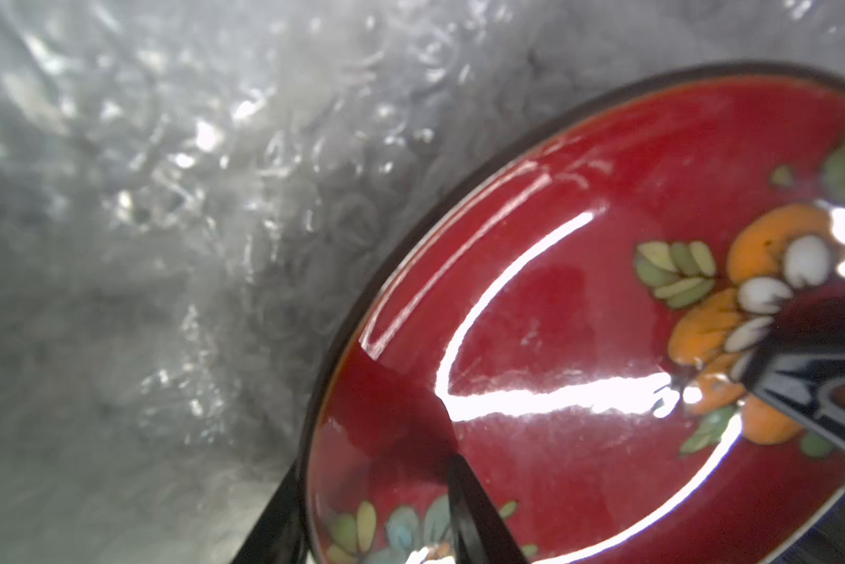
Distance from the fingertips to the bubble wrap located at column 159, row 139: 0.09 m.
Depth aside, aligning with the red plate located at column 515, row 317 needs a move of 0.04 m right and 0.04 m up.
